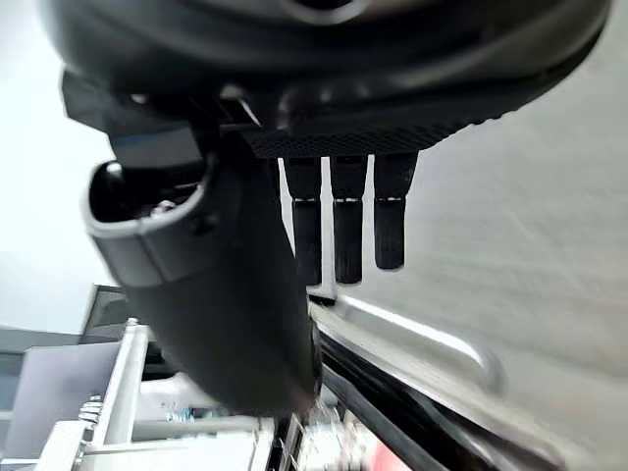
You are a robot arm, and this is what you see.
Question: What depth would a depth sensor at the camera report for pixel <441, 109>? (Unit: inches) A rough figure will do. Say it as you would aloud.
Answer: Two inches.

Question: How far is pixel <575, 221> from where the picture was taken? (Unit: inches) A rough figure will do. Say it as you would aloud.
Answer: Twenty-three inches.

Question: From where the camera stands, is pixel <213, 333> or pixel <216, 36> closer?
Answer: Pixel <216, 36>.

Question: Which sits closer to the camera, pixel <509, 349> or pixel <97, 412>, in this frame?
Answer: Pixel <509, 349>.

Question: the camera and pixel <284, 401> more than 2 inches apart? Reply YES or NO.
Answer: YES.

Question: Measure pixel <216, 36> to pixel <213, 333>, straight line. (Unit: inches) A rough figure will do. Say it as you would aloud.
Answer: Two inches.

